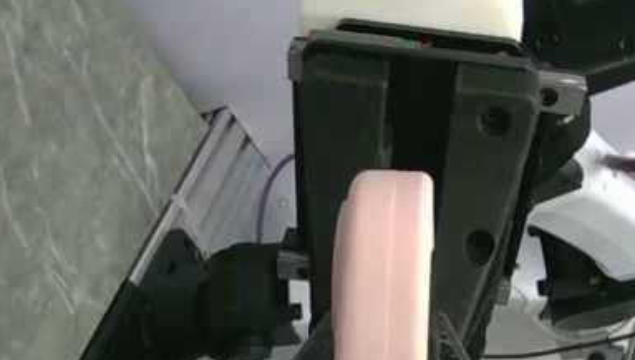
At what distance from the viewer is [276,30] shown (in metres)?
0.765

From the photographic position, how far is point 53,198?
0.587 meters

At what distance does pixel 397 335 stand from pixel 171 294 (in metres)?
0.548

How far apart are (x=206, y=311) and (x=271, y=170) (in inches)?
13.16

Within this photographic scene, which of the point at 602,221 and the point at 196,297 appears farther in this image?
the point at 196,297

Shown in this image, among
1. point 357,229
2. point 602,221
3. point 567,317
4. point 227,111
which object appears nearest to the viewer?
point 357,229

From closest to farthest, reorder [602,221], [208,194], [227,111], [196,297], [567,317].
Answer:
[602,221] → [567,317] → [196,297] → [208,194] → [227,111]

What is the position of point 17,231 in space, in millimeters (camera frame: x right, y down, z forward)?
(-214, 39, 550)

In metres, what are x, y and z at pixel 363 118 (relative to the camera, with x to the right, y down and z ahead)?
(0.012, -0.015, 0.178)

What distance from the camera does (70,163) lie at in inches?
24.17

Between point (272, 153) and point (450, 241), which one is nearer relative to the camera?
point (450, 241)

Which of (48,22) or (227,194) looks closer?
(48,22)

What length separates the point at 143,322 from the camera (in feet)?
2.003

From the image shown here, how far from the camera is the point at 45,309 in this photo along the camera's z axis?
1.798ft

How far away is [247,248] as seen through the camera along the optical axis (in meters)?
0.567

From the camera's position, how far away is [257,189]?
33.12 inches

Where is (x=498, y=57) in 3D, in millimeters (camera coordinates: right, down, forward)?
(45, -31, 177)

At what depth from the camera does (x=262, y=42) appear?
77.4cm

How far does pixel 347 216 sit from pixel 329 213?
8.4 cm

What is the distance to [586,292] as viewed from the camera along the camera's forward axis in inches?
19.62

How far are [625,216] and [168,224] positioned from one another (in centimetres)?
42.8

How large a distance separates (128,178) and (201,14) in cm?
19.8

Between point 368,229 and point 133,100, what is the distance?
25.13 inches
